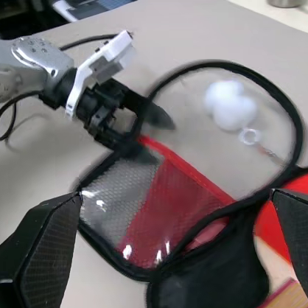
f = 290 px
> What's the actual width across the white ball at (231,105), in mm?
~54 millimetres
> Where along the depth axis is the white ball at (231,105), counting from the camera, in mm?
~355 millimetres
